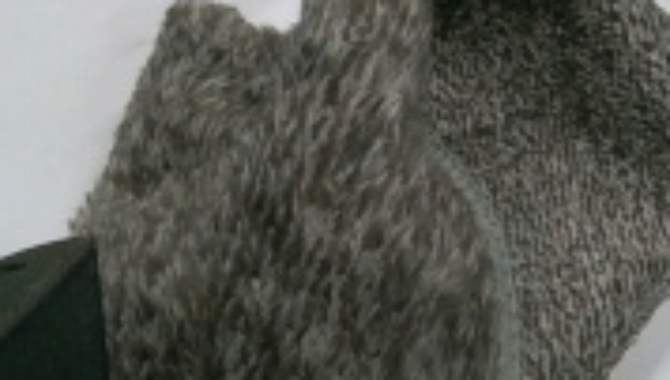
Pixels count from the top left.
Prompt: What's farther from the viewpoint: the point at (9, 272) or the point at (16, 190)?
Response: The point at (16, 190)

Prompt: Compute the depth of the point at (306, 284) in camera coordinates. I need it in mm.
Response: About 115 millimetres

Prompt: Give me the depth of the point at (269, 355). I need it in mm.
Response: About 114 millimetres

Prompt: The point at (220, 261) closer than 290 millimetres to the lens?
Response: Yep

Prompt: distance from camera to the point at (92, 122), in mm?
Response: About 209 millimetres

